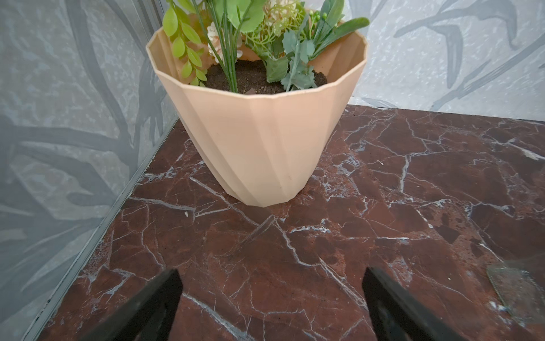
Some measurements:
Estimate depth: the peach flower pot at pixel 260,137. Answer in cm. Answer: 14.8
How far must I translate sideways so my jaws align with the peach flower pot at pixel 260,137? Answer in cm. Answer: left: 0.9
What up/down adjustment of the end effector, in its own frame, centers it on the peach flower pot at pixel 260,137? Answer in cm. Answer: up: 4.2
